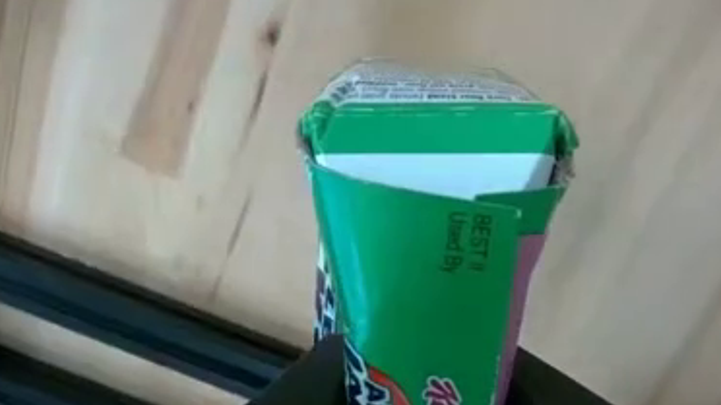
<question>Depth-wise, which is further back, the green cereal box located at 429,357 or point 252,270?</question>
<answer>point 252,270</answer>
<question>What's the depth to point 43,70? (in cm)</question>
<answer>24.5 centimetres</answer>
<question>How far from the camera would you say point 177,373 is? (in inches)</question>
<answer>10.5 inches</answer>
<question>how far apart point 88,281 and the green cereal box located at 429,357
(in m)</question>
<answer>0.220 metres</answer>
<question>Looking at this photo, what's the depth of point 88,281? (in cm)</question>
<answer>25.6 centimetres</answer>
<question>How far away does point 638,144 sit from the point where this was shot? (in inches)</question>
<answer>9.1 inches</answer>
